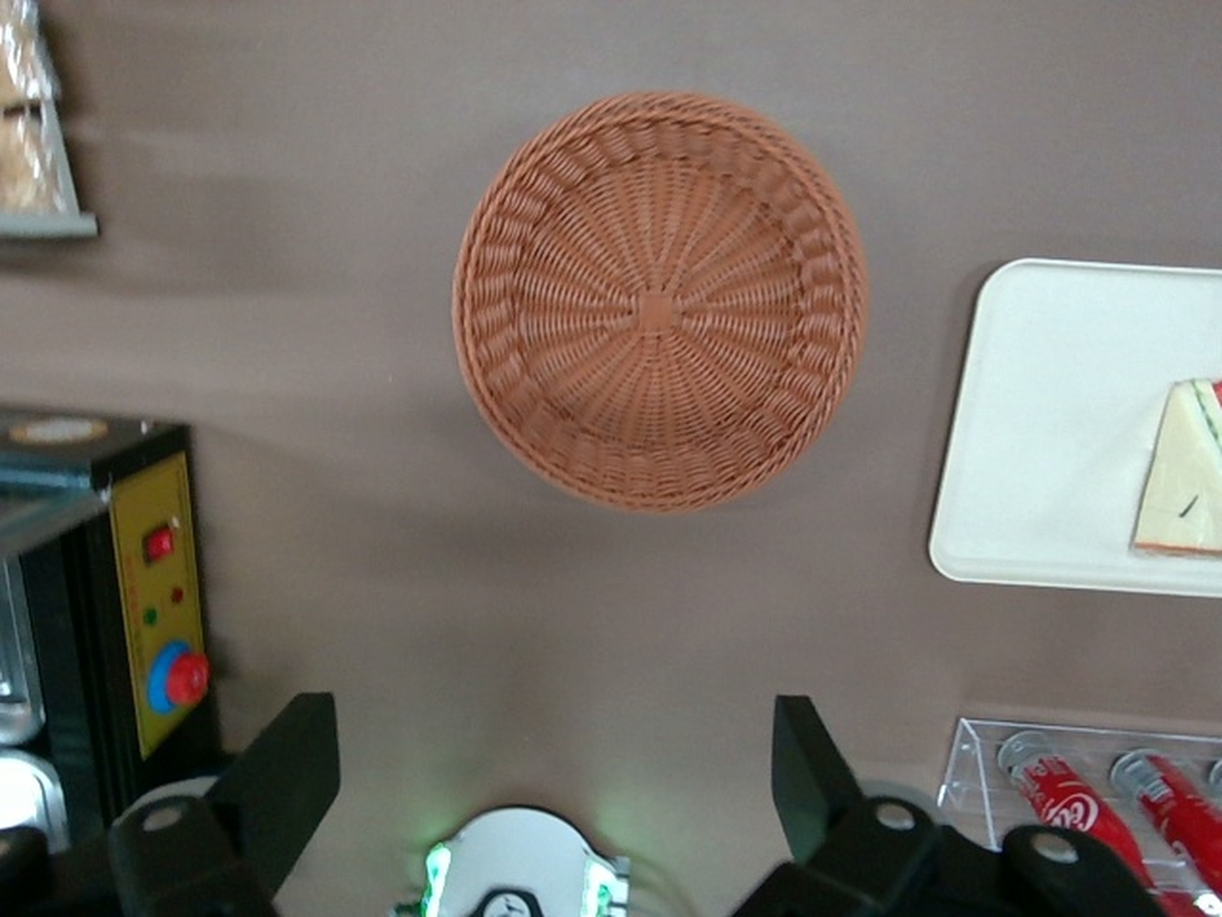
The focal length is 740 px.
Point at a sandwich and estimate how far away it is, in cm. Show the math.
Pixel: (1180, 470)
Opposite edges: (1177, 383), (1177, 553)
Size in the image = 553 - 383 = 170 px
Physical size ~ 13.8 cm
Distance from the camera = focal length * physical size / size in the image = 740 * 13.8 / 170 = 60.1 cm
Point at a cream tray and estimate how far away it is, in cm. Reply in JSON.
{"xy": [1051, 423], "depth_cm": 59.6}
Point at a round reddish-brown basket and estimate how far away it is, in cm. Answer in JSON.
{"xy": [657, 297], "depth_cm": 56.3}
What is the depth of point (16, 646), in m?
0.530
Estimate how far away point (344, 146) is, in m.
0.551
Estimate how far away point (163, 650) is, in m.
0.599
